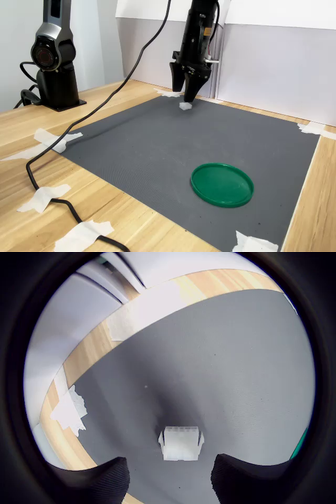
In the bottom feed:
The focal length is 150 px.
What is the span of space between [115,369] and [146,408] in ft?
0.114

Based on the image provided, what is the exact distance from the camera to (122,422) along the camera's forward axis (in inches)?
4.02

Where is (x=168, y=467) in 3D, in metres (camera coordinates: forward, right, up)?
(0.103, -0.001, -0.072)

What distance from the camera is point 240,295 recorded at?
8.2 centimetres

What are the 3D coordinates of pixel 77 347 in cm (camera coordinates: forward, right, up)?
(10.1, -8.2, 3.1)

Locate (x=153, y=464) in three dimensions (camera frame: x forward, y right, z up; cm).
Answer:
(10.4, -1.4, -6.9)

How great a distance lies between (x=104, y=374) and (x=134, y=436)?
0.169 feet

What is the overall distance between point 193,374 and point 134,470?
0.327ft

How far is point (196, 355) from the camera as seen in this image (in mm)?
92

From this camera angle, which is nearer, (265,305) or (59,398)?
(265,305)

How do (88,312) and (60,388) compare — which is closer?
(88,312)

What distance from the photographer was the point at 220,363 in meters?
0.091

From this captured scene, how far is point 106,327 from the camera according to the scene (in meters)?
0.096

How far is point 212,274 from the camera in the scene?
0.082m

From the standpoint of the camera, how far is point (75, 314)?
0.200ft

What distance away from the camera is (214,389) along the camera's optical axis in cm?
9.3

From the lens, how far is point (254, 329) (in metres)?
0.085

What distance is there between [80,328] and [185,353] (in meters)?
0.081

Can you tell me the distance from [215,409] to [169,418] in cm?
3.2

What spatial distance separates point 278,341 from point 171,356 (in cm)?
9.6
